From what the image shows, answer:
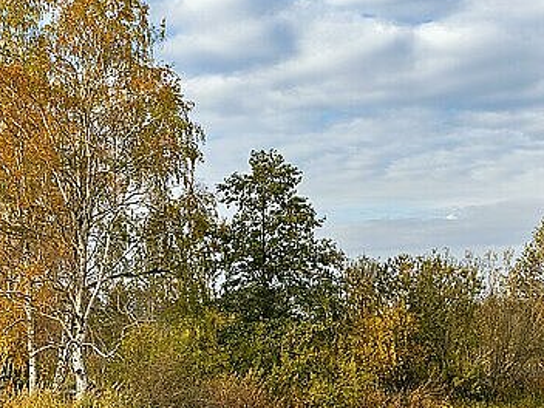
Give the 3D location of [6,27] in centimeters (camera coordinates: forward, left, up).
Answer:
(3298, 904, 603)

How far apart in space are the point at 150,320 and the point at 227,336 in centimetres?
329

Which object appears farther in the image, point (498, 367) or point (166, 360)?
point (498, 367)

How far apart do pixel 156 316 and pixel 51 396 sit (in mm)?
4248

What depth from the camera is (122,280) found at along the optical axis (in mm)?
33048

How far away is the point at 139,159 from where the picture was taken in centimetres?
3282

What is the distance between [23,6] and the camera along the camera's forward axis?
33.2 m

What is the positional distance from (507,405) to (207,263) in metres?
14.8

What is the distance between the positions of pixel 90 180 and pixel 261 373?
29.3 ft

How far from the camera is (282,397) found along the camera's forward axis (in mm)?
34337

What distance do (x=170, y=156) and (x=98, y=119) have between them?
2.74m

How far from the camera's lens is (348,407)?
3527 centimetres

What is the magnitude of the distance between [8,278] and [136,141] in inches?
248

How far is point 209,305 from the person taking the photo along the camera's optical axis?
3483 cm

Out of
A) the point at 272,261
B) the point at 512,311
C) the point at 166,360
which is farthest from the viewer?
the point at 512,311

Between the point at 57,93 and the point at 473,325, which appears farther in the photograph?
the point at 473,325

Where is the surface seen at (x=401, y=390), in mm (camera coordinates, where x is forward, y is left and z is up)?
(37519, -4871, -7034)

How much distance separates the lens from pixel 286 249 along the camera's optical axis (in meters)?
36.4

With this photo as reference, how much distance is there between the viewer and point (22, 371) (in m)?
36.2

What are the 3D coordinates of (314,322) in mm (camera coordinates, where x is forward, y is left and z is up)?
(36222, -1553, -4333)

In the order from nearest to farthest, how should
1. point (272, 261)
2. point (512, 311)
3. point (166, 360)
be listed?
point (166, 360), point (272, 261), point (512, 311)

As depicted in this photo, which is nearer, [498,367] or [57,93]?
[57,93]

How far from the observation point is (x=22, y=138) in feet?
107
